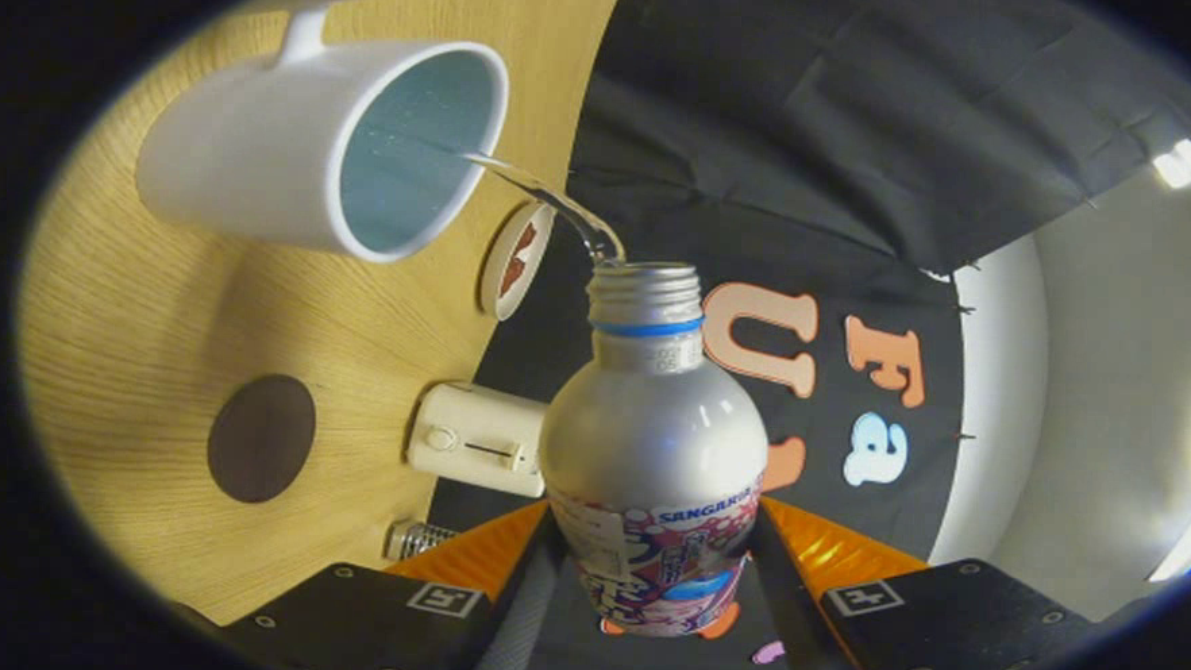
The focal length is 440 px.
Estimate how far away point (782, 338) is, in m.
0.926
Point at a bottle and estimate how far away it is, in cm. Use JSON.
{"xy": [654, 428], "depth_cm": 10.1}
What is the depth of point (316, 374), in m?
0.222
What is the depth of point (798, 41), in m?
0.516
